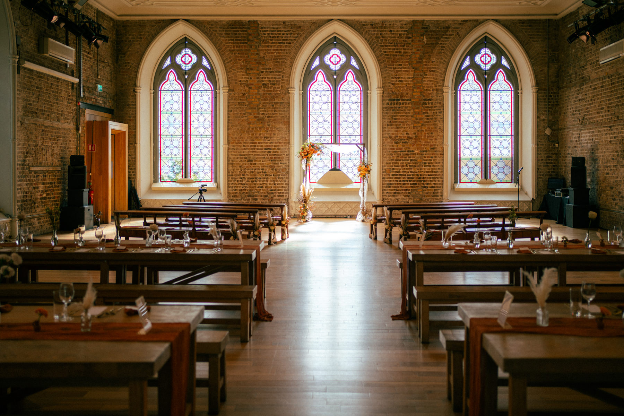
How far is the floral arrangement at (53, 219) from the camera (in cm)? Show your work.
Opposite edges: (52, 208), (54, 231)
Actual span ≈ 22.9 cm
Apparent span = sqrt((54 - 52)^2 + (231 - 208)^2) = 23 px
Focal length ≈ 530 px
Distance = focal length * actual span / apparent span = 530 * 22.9 / 23 = 527.7 cm
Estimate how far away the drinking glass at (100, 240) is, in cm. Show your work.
Opposite edges: (100, 228), (100, 250)
Actual span ≈ 19.8 cm
Apparent span = 250 - 228 = 22 px
Distance = focal length * actual span / apparent span = 530 * 19.8 / 22 = 477.0 cm
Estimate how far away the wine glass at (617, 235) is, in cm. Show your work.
Opposite edges: (617, 226), (617, 244)
Actual span ≈ 17.0 cm
Apparent span = 244 - 226 = 18 px
Distance = focal length * actual span / apparent span = 530 * 17.0 / 18 = 500.6 cm
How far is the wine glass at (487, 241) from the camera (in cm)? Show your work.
Opposite edges: (487, 230), (487, 250)
Actual span ≈ 17.5 cm
Apparent span = 250 - 230 = 20 px
Distance = focal length * actual span / apparent span = 530 * 17.5 / 20 = 463.8 cm
